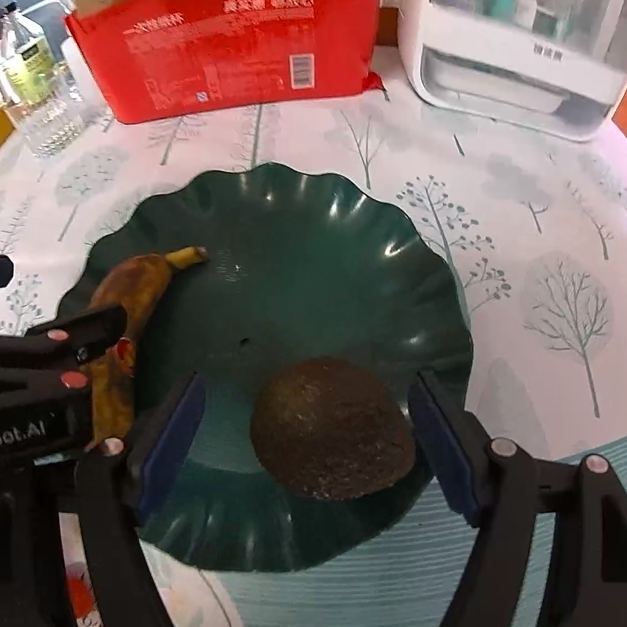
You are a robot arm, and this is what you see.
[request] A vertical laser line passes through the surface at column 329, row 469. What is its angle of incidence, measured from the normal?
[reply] 35 deg
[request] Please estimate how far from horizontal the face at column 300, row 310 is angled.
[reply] 3 deg
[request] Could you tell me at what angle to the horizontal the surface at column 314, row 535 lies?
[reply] 31 deg
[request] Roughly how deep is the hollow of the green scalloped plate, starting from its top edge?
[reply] 2 cm
